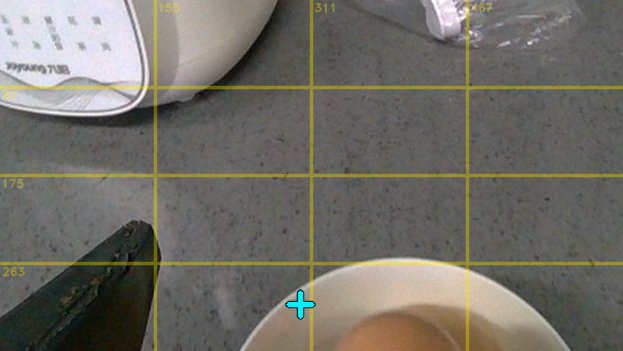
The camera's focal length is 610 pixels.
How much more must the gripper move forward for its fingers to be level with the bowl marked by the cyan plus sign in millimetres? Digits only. 82
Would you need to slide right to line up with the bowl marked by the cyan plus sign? nope
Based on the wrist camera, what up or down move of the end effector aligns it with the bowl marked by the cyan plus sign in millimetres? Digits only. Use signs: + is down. 107
